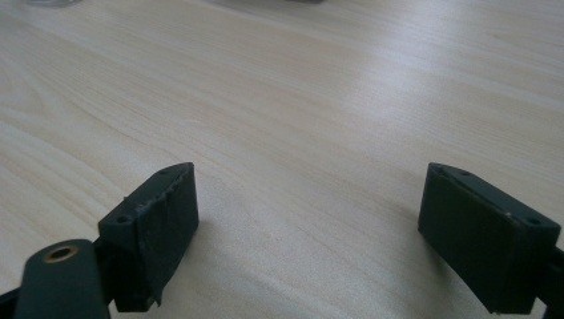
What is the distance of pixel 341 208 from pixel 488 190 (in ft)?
0.159

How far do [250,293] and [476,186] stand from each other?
0.227 feet

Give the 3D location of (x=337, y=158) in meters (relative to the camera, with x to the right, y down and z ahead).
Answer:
(0.023, 0.000, 0.121)

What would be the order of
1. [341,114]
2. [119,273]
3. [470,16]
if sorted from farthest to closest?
[470,16], [341,114], [119,273]

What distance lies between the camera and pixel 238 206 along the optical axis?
0.351 feet

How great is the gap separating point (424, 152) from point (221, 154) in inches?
3.42

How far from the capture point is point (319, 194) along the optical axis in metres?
0.110

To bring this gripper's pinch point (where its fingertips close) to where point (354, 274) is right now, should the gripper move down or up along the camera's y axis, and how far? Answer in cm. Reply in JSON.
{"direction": "down", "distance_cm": 3.0}

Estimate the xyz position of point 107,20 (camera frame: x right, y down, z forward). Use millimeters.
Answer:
(-120, -95, 197)

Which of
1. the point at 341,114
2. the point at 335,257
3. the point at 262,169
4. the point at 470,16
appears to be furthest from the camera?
the point at 470,16

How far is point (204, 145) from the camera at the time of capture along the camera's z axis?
4.94 inches

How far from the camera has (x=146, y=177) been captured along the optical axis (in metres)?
0.115

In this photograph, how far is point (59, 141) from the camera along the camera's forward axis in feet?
0.417

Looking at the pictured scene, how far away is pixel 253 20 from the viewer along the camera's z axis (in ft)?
0.642

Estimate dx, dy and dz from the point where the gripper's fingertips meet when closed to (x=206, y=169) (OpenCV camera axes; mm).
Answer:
(-39, -2, 5)

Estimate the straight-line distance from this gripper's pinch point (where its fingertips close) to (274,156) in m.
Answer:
0.017

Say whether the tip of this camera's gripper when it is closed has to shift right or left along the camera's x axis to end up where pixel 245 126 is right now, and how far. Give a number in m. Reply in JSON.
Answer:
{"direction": "left", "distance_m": 0.025}

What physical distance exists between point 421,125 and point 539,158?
0.049m

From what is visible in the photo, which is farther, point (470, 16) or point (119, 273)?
point (470, 16)

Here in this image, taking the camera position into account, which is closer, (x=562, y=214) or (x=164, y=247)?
(x=164, y=247)

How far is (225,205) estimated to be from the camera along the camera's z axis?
0.107 metres

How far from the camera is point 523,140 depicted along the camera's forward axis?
12.8 centimetres

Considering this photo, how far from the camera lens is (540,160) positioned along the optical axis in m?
0.121

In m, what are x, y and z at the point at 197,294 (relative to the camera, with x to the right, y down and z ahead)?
(-0.026, 0.041, 0.088)

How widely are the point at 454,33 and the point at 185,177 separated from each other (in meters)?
0.194

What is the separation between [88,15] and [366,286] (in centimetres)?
24.2
